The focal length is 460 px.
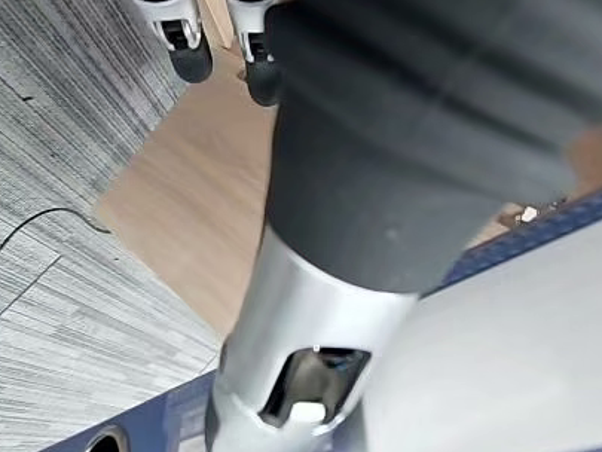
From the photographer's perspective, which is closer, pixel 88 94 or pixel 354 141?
pixel 354 141

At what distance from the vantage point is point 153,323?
1330mm

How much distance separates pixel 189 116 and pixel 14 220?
0.370m

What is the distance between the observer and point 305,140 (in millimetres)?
71

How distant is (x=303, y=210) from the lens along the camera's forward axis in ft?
0.245

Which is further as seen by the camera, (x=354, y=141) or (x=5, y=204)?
(x=5, y=204)

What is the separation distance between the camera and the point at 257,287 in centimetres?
8.6

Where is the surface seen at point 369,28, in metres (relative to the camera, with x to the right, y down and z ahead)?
(0.009, -0.026, 0.062)

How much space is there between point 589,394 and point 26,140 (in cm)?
88.5

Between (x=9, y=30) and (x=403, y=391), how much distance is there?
79.7 cm

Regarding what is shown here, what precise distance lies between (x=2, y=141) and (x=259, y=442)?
2.735ft

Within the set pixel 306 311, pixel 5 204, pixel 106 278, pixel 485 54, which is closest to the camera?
pixel 485 54

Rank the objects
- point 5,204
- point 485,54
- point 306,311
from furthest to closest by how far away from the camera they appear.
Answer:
point 5,204 > point 306,311 > point 485,54

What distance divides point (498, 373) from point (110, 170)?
96.1 cm

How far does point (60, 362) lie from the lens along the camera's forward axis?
3.721 feet

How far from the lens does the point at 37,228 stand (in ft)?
2.912

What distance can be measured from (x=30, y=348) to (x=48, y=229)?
0.319 meters

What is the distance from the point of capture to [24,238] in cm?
87.8

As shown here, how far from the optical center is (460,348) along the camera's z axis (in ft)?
0.306

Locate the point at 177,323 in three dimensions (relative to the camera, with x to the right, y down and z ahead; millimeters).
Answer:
(-377, 298, 1416)

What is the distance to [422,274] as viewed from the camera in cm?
7.7

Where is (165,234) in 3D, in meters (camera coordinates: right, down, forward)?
(-0.240, 0.014, 0.823)

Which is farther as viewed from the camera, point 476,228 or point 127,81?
point 127,81
